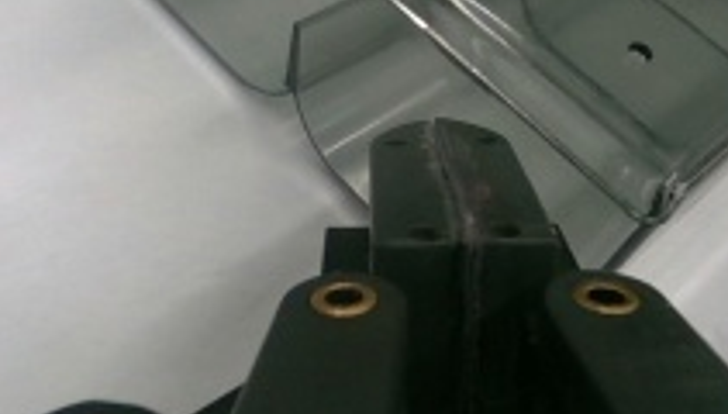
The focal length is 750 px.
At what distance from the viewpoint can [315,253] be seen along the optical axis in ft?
0.430

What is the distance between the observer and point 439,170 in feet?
0.324

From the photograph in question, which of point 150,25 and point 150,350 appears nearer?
point 150,350

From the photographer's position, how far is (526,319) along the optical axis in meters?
0.082

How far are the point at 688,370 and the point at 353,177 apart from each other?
81 millimetres

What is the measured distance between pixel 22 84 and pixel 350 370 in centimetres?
10.3

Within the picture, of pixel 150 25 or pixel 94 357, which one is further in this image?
pixel 150 25

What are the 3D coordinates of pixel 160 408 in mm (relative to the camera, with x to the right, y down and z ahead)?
(-30, 30, 112)

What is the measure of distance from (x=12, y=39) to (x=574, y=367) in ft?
0.410

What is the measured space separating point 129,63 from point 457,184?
0.081 m

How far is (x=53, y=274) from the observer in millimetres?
121

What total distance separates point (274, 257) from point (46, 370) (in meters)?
0.039

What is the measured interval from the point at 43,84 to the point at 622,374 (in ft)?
0.388

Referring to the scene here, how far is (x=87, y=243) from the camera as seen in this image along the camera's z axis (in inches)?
4.92

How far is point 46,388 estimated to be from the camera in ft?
0.364

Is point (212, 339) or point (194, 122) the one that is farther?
point (194, 122)

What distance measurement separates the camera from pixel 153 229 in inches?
5.06

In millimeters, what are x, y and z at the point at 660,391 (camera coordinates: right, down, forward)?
(25, 16, 61)

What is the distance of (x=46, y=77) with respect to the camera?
14.2cm

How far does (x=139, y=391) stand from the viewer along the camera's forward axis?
113 millimetres

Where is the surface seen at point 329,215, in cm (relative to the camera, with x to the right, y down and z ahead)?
(-0.6, 0.2, 13.5)
